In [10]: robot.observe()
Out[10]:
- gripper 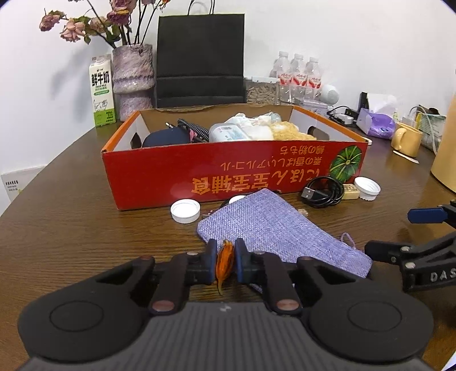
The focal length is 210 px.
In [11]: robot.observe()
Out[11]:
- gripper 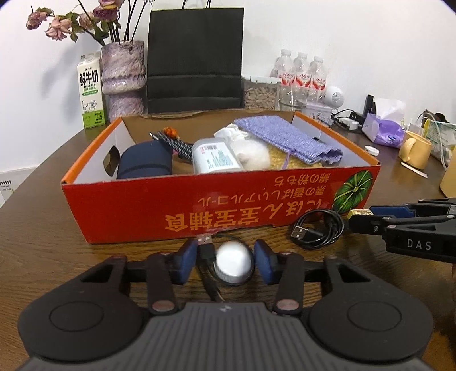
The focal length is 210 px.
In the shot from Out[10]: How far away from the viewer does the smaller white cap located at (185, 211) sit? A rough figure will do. About 21 cm from the camera.
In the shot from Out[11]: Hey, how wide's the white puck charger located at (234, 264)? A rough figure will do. Around 3 cm across.
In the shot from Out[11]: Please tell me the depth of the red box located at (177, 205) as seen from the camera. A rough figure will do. Roughly 17 cm.
